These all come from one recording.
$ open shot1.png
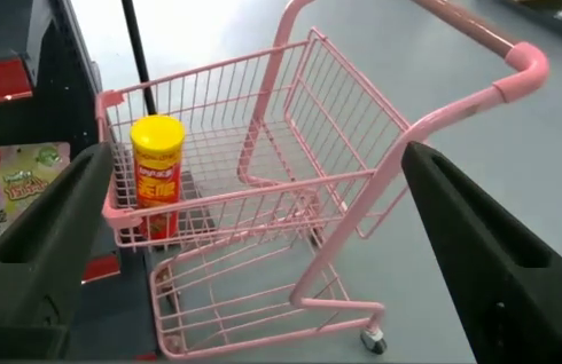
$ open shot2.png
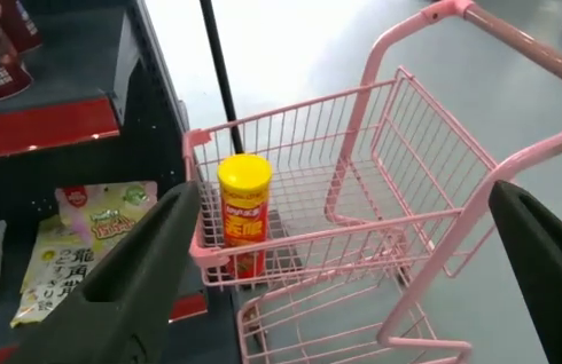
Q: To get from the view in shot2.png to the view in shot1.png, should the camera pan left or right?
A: right
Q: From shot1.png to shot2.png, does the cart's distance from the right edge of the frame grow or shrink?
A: shrink
